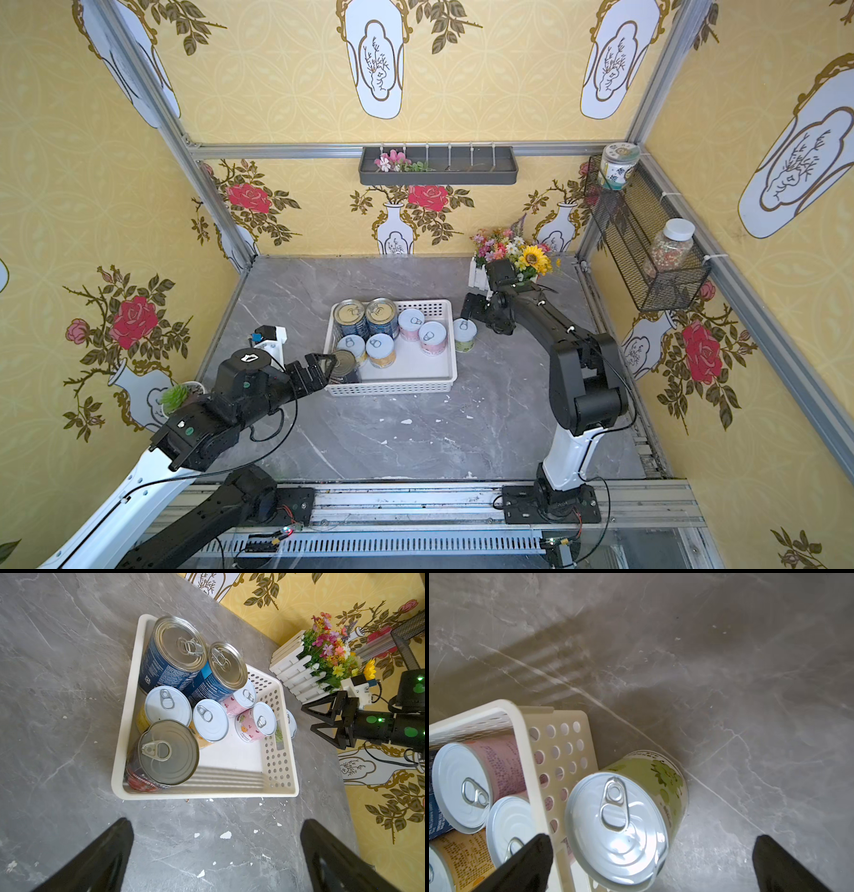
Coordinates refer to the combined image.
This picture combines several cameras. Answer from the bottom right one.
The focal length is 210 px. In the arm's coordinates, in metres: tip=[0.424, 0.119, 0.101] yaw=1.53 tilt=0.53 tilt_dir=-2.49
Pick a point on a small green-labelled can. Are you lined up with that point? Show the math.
Small green-labelled can: pixel (620, 829)
Spot straight below the gripper: (674, 804)
Offset right in the image ≈ -0.031 m
Offset up in the image ≈ -0.015 m
Image right, in the arm's axes = (cos(yaw), sin(yaw)) = (cos(1.53), sin(1.53)) = (0.041, 0.999)
Image up, in the arm's axes = (-sin(yaw), cos(yaw)) = (-0.999, 0.041)
Move = offset right × image right + offset up × image up = -0.031 × (0.041, 0.999) + (-0.015) × (-0.999, 0.041) = (0.014, -0.032) m
Goal = tip + move = (0.424, 0.119) + (0.014, -0.032) = (0.438, 0.087) m
Length of the move = √(0.014² + (-0.032)²) = 0.035 m
Lined up (within 0.02 m)? 0.035 ≥ 0.02, so no
